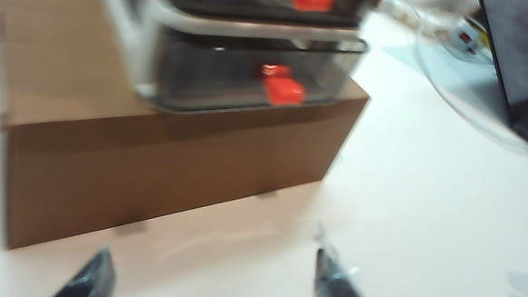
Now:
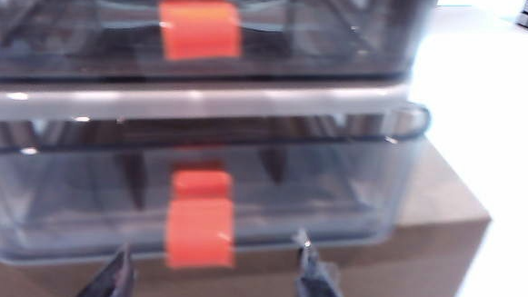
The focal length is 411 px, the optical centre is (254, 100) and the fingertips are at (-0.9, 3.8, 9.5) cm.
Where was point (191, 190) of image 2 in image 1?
[273, 73]
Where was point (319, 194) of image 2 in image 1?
[304, 84]
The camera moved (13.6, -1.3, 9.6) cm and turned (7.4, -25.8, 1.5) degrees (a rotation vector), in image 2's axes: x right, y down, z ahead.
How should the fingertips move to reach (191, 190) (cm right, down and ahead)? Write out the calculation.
In image 1: (273, 73)
Lens distortion: small
With the camera's turn undone = (273, 73) rotated by (-7.4, 25.8, -1.5) degrees = (477, 124)
Disparity in x = 477 - 191 = 286 px
Pixels from centre = 477 - 254 = 223 px
Depth = (focal length * move right - pixels from centre * move ahead) / disparity = (411 * 13.6 - 223 * 9.6) / 286 = (5589.6 - 2140.8) / 286 = 3448.8 / 286 = 12.1 cm
Right of the camera = (x - centre x) * depth / focal length = (191 - 254) * 12.1 / 411 = -1.9 cm
Down from the camera = (y - centre y) * depth / focal length = (190 - 100) * 12.1 / 411 = 2.6 cm
Offset = (right, down, depth) - fingertips = (-1.9, 2.6, 12.1) - (-0.9, 3.8, 9.5) = (-1.0, -1.2, 2.6) cm
Between the fingers? no
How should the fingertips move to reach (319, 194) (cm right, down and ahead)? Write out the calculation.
In image 1: (304, 84)
Lens distortion: small
With the camera's turn undone = (304, 84) rotated by (-7.4, 25.8, -1.5) degrees = (519, 136)
Disparity in x = 519 - 319 = 200 px
Pixels from centre = 519 - 254 = 265 px
Depth = (focal length * move right - pixels from centre * move ahead) / disparity = (411 * 13.6 - 265 * 9.6) / 200 = (5589.6 - 2544) / 200 = 3045.6 / 200 = 15.2 cm
Right of the camera = (x - centre x) * depth / focal length = (319 - 254) * 15.2 / 411 = 2.4 cm
Down from the camera = (y - centre y) * depth / focal length = (194 - 100) * 15.2 / 411 = 3.5 cm
Offset = (right, down, depth) - fingertips = (2.4, 3.5, 15.2) - (-0.9, 3.8, 9.5) = (3.3, -0.3, 5.7) cm
Between the fingers? no
